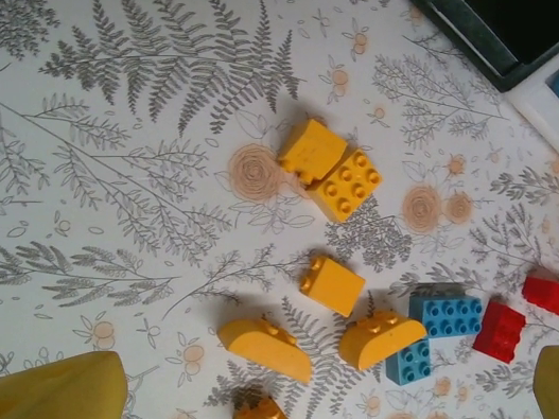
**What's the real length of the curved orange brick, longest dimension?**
6.0 centimetres

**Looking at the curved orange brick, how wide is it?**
3.2 centimetres

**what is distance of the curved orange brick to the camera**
30.2 centimetres

